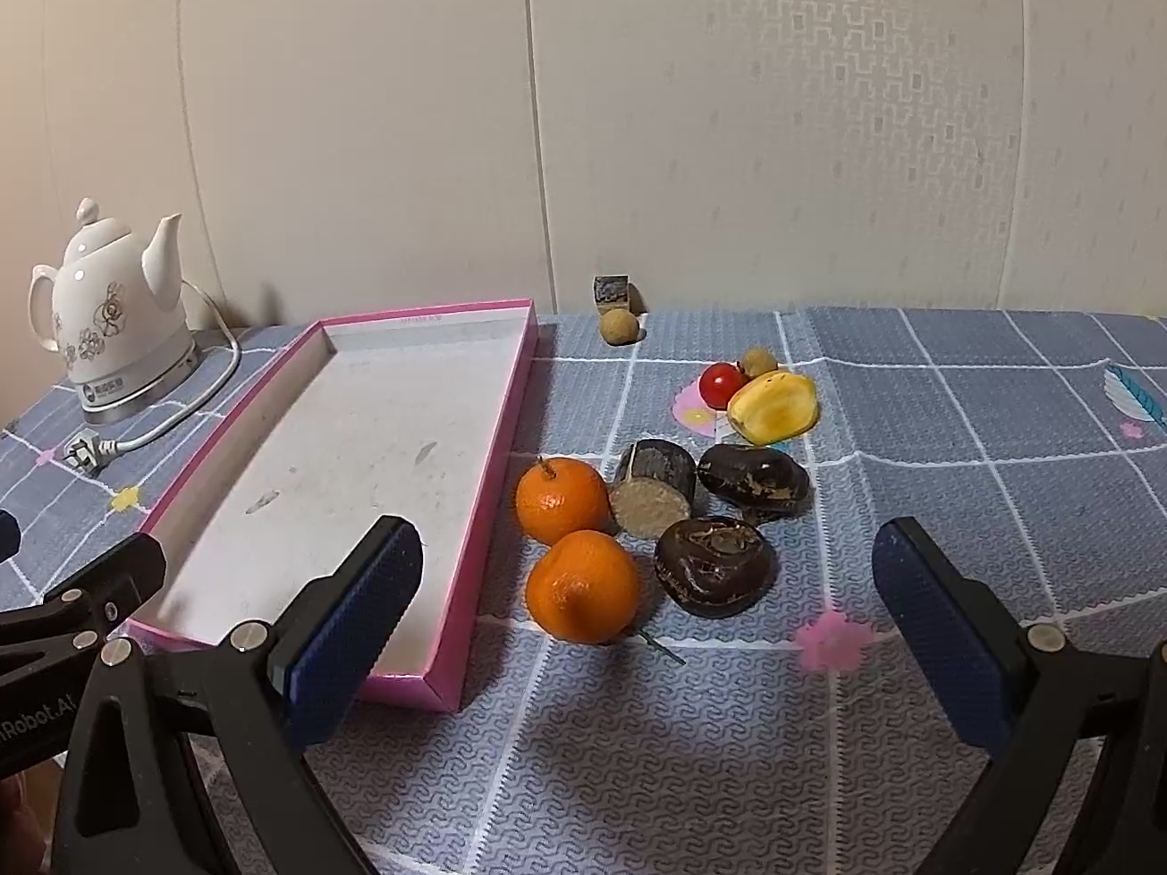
Do you know how wide the cut brown cylinder at pixel (x=655, y=483) is (m)? Tell me briefly.
Somewhere near 0.032 m.

Work out whether the cherry tomato at pixel (x=719, y=379) or the dark brown fruit at pixel (x=714, y=568) is the more distant one. Answer in a sentence.
The cherry tomato lies farther out.

